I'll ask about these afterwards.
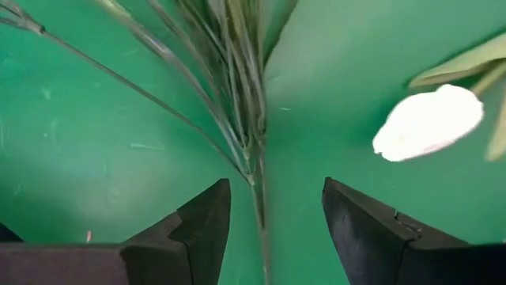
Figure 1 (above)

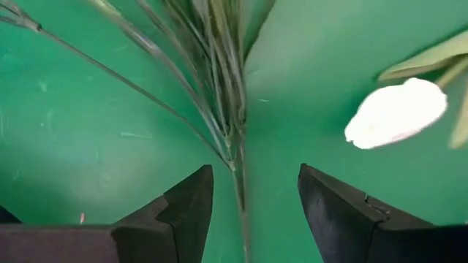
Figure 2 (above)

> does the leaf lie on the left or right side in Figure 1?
right
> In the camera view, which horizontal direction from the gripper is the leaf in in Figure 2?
right
